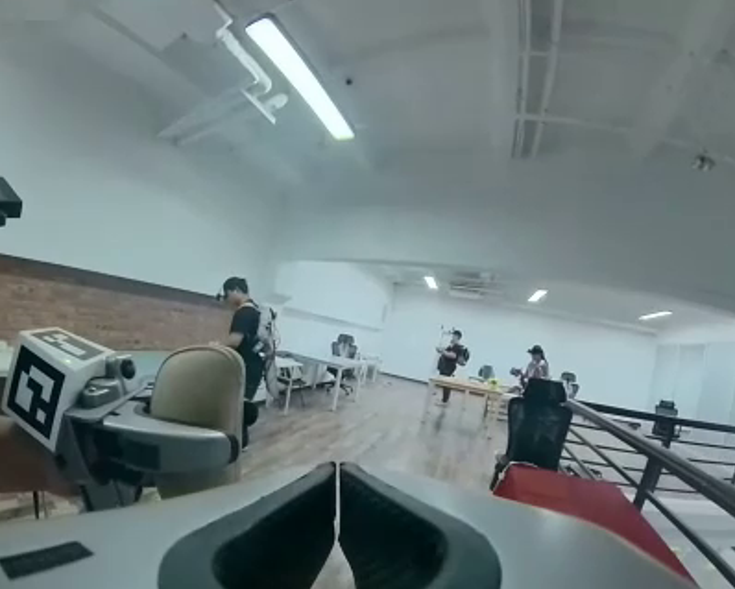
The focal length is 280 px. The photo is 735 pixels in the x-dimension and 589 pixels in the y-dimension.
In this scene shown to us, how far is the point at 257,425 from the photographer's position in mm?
2862

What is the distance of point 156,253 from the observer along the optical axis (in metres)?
2.231

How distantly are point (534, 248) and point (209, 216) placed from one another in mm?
3408

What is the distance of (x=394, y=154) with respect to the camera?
322.0 cm

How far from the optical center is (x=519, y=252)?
2.688m

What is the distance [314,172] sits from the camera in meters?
3.642

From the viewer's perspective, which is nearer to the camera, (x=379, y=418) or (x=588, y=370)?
(x=379, y=418)

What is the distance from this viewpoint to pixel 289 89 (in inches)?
85.40

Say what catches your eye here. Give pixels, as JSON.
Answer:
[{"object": "pouch", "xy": [200, 390]}]

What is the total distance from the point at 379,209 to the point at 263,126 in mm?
1576

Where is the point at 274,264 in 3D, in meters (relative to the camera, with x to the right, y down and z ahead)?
(-1.262, -0.422, 3.669)

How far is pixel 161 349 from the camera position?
7.826 feet

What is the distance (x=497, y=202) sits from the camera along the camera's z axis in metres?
2.813

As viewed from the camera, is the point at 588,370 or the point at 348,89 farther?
the point at 588,370

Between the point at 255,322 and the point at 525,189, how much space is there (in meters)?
2.974

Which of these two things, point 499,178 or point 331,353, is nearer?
point 499,178

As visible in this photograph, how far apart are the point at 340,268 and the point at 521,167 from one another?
3491mm

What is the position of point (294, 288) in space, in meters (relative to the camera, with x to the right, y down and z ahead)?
(-1.084, -0.096, 4.059)
